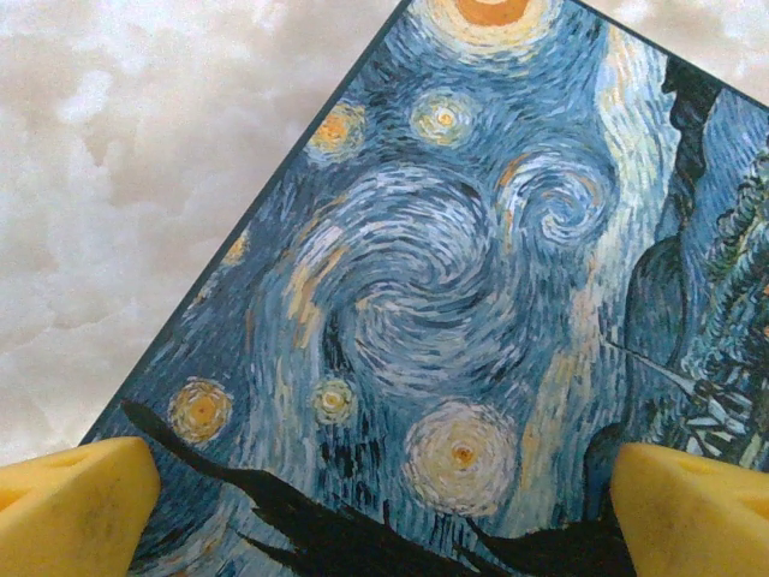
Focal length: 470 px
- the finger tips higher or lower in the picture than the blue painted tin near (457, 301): Lower.
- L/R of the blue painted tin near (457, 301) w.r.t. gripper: Right.
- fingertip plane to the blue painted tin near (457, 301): 2.2 cm.
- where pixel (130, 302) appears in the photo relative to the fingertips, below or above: Above.
